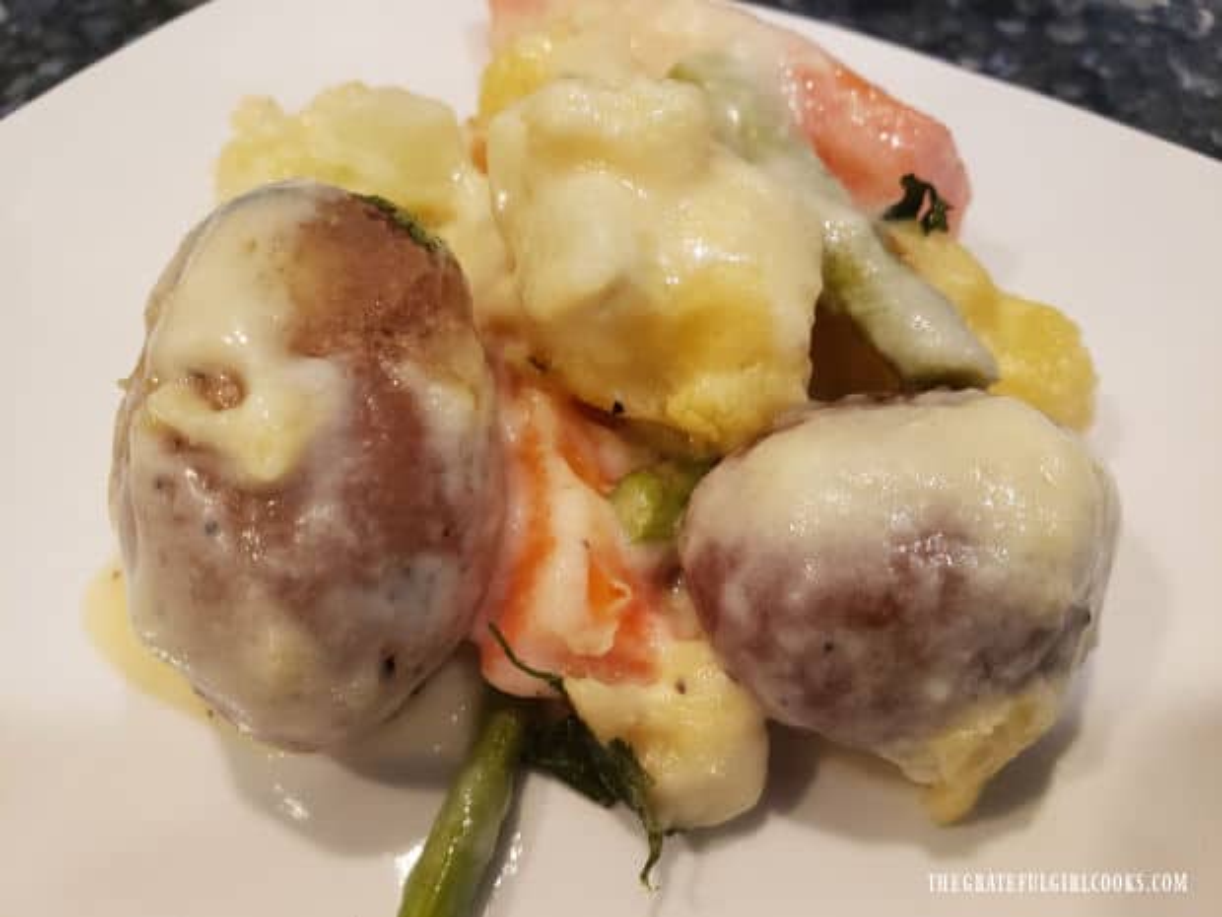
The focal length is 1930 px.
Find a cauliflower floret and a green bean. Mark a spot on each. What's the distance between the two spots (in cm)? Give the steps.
Cauliflower floret: pixel (653, 255), depth ~ 21.1 cm
Green bean: pixel (655, 499), depth ~ 22.0 cm
Difference across the image ~ 2.7 cm
Depth difference = 22.0 - 21.1 = 0.9 cm
Straight-line distance = sqrt(difference across the image**2 + depth difference**2) = sqrt(2.7**2 + 0.9**2) = 2.8 cm
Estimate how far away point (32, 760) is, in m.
0.212
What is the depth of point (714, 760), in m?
0.210
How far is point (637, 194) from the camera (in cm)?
21.4
